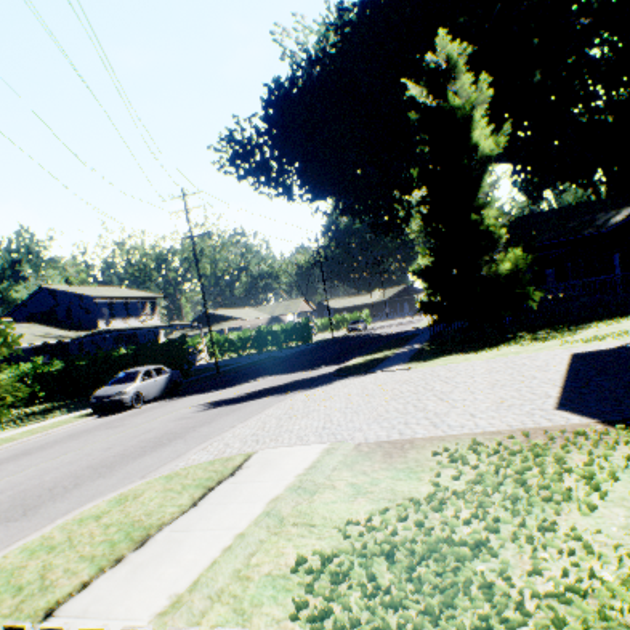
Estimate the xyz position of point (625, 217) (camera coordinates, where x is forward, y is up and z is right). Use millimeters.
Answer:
(28078, 4863, 16162)

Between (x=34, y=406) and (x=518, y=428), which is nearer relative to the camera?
(x=518, y=428)

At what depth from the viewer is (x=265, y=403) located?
16.2 meters

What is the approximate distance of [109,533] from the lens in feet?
20.2

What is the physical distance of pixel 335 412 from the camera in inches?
485

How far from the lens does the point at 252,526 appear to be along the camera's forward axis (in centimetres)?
561

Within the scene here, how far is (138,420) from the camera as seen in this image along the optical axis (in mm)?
17253

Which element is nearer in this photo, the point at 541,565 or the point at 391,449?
the point at 541,565

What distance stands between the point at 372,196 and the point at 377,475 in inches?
1661

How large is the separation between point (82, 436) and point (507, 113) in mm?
38741

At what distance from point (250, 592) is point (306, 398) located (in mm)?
11144

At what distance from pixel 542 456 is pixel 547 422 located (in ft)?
6.32

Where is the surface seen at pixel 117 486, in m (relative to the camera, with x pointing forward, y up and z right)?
(8.74, -3.08, -3.53)

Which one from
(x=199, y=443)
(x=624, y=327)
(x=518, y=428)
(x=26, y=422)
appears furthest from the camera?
(x=26, y=422)

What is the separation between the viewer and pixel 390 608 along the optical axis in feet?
11.9

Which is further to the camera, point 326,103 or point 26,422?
point 326,103

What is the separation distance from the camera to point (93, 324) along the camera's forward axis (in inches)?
1920

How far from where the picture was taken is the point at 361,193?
155 feet

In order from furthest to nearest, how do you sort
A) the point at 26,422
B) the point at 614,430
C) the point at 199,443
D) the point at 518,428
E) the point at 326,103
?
1. the point at 326,103
2. the point at 26,422
3. the point at 199,443
4. the point at 518,428
5. the point at 614,430

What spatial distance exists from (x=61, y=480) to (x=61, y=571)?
5425 mm

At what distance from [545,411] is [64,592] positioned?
812 centimetres

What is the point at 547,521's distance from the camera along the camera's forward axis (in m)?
4.87

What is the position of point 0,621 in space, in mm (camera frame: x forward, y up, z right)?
(4277, -2797, -2878)
